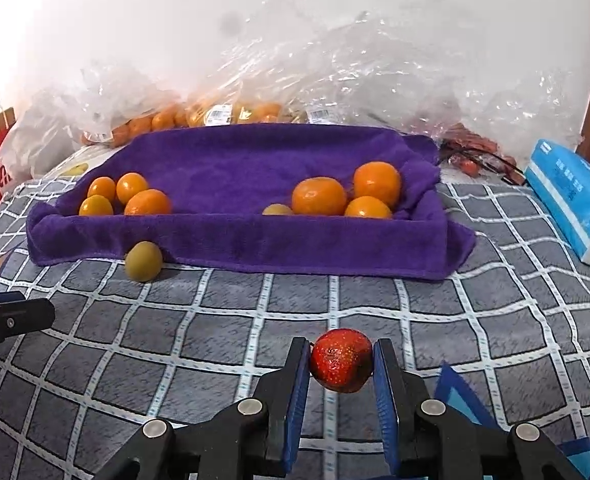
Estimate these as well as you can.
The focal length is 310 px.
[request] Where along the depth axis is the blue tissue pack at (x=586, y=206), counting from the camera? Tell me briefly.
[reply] Around 7.3 inches.
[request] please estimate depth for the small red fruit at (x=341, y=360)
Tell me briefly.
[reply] 4.0 inches.
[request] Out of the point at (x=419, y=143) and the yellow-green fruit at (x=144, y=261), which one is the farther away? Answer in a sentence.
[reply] I'd go with the point at (x=419, y=143).
